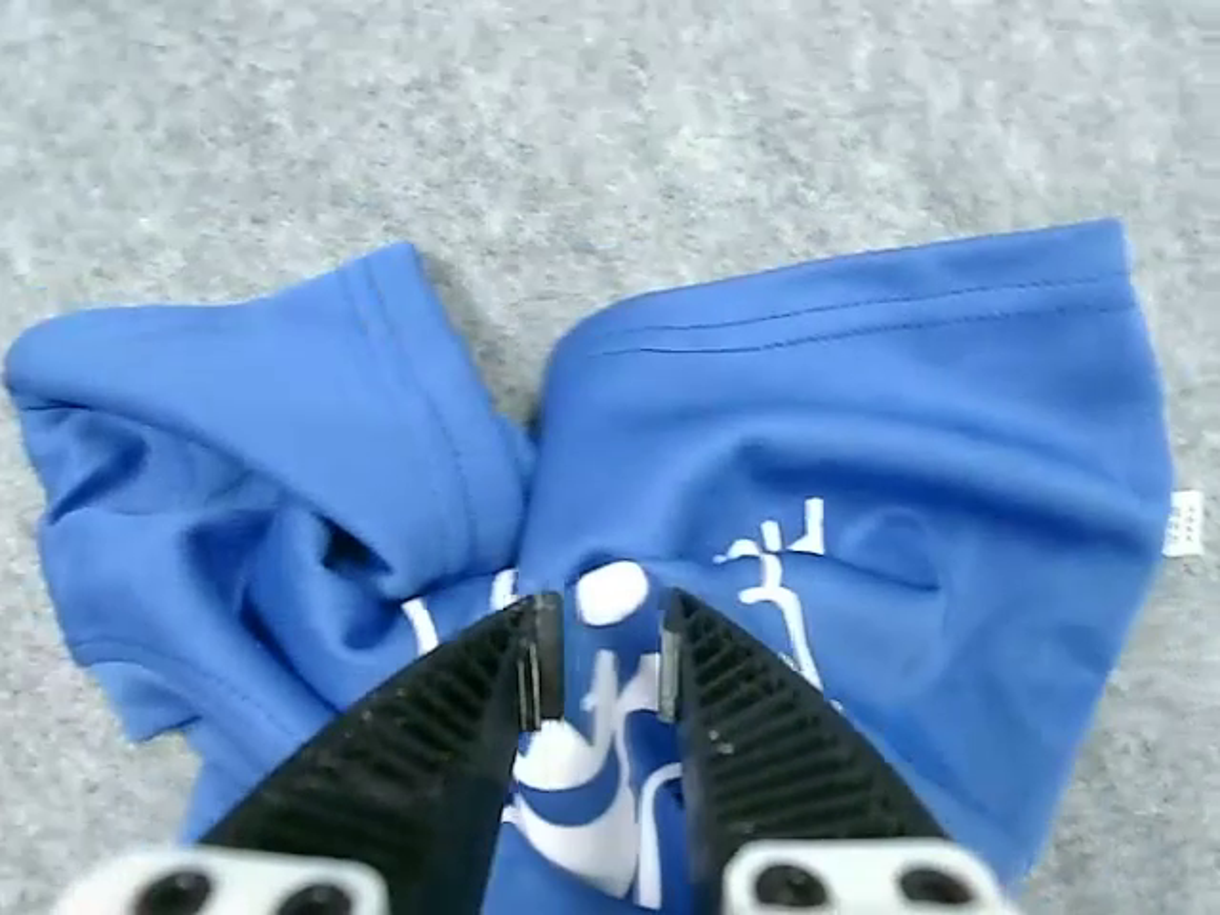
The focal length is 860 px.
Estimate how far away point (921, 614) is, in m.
0.169
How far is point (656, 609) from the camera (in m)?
0.132
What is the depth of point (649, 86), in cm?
18.0
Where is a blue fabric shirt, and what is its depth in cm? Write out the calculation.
Location: (896, 456)
Endpoints: (51, 593), (1156, 557)
Apparent span = √((1156 − 51)² + (593 − 557)²) = 1106 px
Real span ≈ 21.4 cm
Depth = focal length × real span ÷ apparent span = 860 × 21.4 ÷ 1106 = 16.6 cm
